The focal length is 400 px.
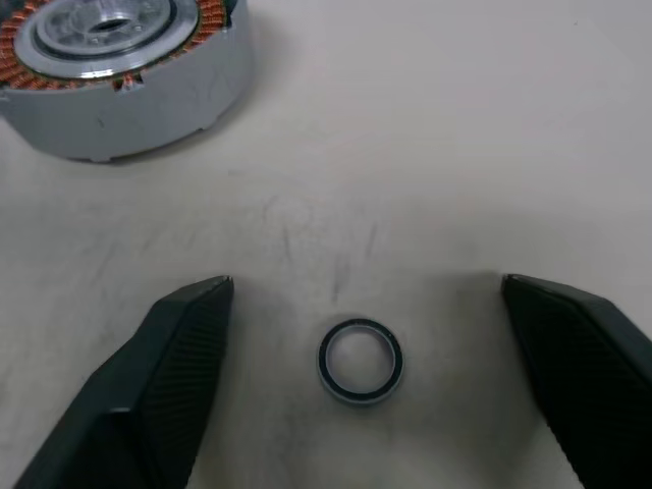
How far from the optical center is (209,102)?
0.128 meters

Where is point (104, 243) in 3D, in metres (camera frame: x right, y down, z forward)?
(-0.061, -0.001, 0.113)

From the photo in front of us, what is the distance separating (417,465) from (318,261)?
0.173ft

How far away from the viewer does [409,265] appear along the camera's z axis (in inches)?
4.21

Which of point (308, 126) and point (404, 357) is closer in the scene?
point (404, 357)

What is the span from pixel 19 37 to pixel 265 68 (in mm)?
78

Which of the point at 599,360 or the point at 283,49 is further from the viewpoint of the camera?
the point at 283,49

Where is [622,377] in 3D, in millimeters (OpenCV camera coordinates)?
(46, 20, 61)

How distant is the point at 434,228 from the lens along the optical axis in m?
0.113

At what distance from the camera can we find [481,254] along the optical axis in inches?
4.25

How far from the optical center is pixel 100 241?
113mm

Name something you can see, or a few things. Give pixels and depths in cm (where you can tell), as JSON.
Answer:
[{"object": "housing", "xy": [112, 60], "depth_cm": 11.5}, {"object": "small dark-edged ring", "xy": [359, 361]}]

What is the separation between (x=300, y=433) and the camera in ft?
0.281

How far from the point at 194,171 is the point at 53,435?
0.087 metres

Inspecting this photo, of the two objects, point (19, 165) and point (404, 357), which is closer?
point (404, 357)

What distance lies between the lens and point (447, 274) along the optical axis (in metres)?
0.105

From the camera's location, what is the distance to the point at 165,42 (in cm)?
11.8

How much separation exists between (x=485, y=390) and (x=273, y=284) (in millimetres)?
56
